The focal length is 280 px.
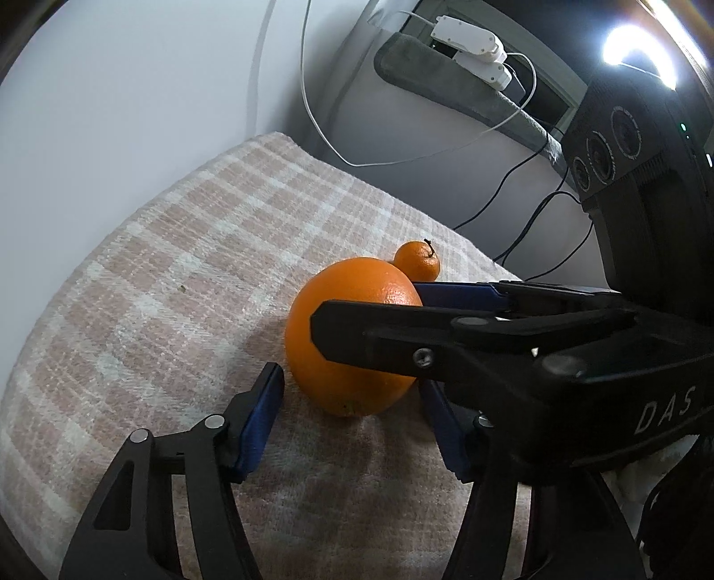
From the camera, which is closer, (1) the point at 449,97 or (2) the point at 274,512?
(2) the point at 274,512

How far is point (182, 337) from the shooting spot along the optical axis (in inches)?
4.42

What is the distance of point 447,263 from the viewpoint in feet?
0.836

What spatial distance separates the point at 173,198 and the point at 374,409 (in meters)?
0.186

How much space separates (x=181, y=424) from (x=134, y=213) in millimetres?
139

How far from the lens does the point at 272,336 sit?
13.6cm

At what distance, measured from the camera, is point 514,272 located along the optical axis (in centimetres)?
47.4

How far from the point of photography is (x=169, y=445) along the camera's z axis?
6.1 cm

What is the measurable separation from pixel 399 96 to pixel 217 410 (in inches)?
17.01

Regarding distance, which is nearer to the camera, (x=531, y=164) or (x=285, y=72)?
(x=285, y=72)

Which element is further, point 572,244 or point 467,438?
point 572,244

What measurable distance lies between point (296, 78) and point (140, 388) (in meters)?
0.333

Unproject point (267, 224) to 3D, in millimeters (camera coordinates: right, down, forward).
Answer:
(-60, -50, 184)

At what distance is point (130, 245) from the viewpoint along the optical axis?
0.122 meters

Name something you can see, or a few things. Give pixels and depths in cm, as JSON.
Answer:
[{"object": "large orange", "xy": [350, 282], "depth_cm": 11.1}, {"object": "grey padded ledge", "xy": [469, 89], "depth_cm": 28.8}, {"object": "small tangerine", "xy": [418, 261], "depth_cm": 19.2}, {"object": "pink checked cloth", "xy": [179, 277], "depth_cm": 12.9}]

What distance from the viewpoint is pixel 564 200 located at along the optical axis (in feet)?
1.141

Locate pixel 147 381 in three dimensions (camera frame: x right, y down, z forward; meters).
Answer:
(-0.090, 0.038, 0.092)

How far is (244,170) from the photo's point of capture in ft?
0.683
